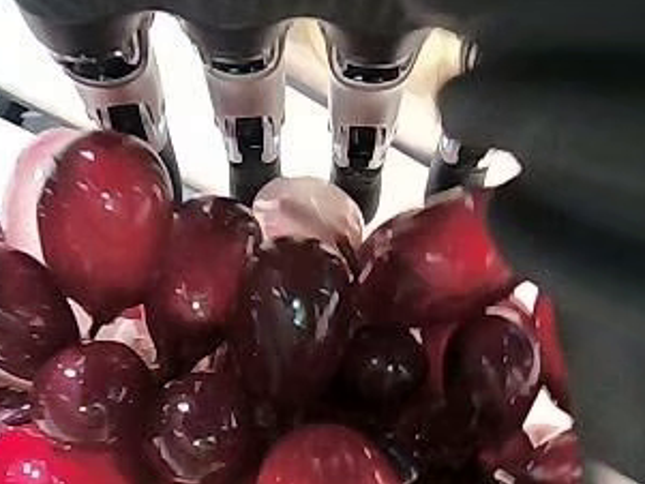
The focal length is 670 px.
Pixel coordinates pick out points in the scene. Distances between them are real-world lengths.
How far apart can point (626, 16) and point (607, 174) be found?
0.039 ft

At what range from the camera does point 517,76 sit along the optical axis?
60 mm

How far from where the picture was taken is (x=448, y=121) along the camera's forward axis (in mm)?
71

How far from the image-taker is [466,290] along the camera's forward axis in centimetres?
10.9

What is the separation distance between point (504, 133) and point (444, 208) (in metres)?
0.051

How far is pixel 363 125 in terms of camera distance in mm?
142

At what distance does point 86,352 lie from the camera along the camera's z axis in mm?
95

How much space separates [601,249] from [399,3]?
40 millimetres

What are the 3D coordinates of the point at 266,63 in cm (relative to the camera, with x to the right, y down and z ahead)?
(-1.1, -3.5, 14.4)

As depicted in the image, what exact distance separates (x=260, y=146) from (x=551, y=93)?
0.362 feet

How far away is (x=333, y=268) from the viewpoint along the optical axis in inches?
4.07

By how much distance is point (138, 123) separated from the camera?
5.47 inches

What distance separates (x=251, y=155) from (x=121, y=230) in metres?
0.066

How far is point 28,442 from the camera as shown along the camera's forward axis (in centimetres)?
9.5

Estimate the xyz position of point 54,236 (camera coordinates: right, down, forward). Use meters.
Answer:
(-0.040, -0.001, 0.101)

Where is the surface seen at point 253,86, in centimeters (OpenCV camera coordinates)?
(-1.5, -3.2, 15.0)

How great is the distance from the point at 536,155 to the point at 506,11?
1.2 cm

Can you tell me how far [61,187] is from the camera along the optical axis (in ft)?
0.333
